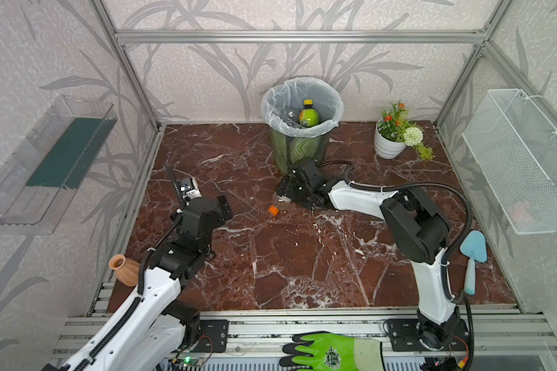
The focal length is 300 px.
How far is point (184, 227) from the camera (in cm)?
59.8
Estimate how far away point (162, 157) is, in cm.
112.9
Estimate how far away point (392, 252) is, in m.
0.89
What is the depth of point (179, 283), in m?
0.54
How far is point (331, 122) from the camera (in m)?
0.86
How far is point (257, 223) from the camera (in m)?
0.95
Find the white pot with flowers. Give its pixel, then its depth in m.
(395, 130), 1.029 m
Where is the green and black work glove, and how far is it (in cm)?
(325, 356), 70.8 cm
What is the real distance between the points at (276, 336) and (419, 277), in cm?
39.8
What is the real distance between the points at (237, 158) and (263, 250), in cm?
37.2
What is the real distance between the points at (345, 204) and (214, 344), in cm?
47.5
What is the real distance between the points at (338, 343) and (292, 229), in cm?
32.2
